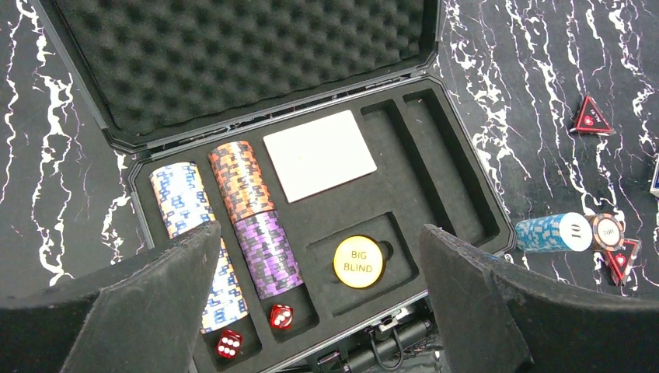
1. In this picture, the case at (204, 73) is left of the gripper or right?
left
2. How far is the small red die at (282, 311) from the end of the gripper fingers in mm? A rough figure will do. Number only.
165
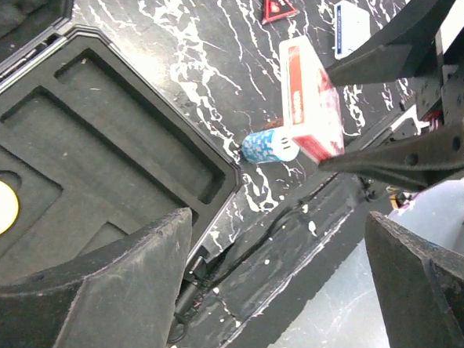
3. How far is the red triangle at (279, 8) from the end of the gripper fingers in mm? A rough figure will do. Number only.
408
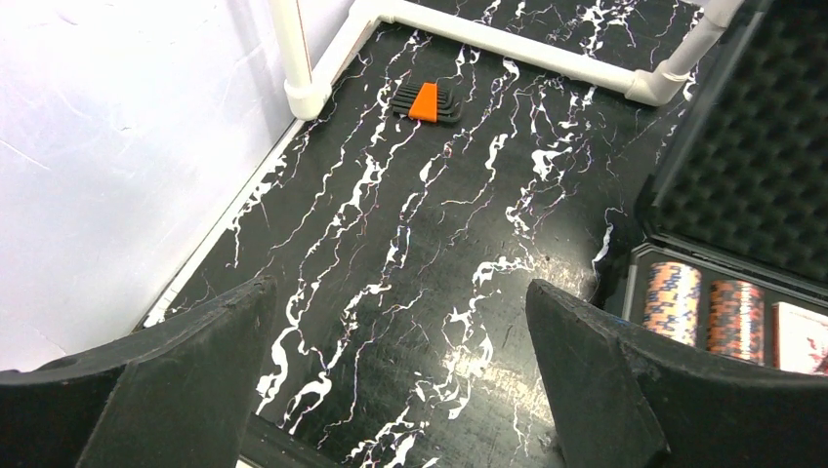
4. How far is the case at (731, 205) from the end of the gripper fingers in mm? A rough figure will do. Number only.
338
